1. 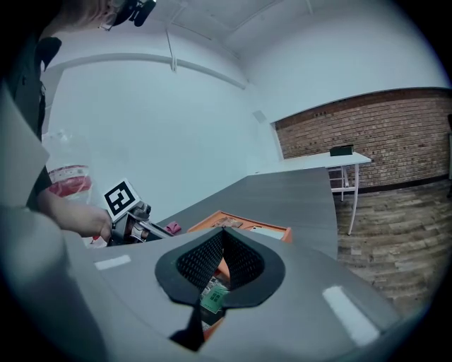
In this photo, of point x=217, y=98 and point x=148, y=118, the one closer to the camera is point x=148, y=118.
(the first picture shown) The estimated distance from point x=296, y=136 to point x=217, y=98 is 131.3 cm.
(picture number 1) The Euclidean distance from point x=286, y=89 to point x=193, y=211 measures 193.8 cm.
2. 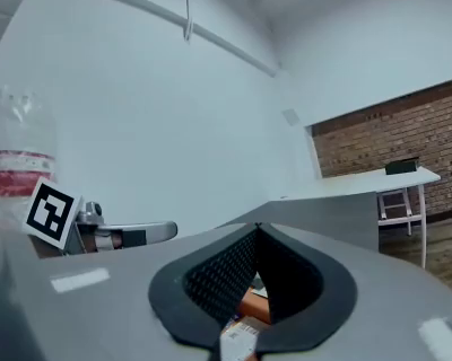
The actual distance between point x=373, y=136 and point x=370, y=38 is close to 106.1 cm.
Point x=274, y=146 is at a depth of 149.9 cm.
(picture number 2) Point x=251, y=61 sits 140.4 cm from the camera.
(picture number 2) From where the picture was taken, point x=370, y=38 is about 94.9 cm away.
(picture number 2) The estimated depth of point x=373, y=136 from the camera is 131.4 cm.
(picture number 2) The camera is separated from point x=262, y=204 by 128.7 cm.
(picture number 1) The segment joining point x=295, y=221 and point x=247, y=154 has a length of 106.4 cm.
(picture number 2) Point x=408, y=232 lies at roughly 110.0 cm from the camera.
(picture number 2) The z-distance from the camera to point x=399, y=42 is 75.4 cm.
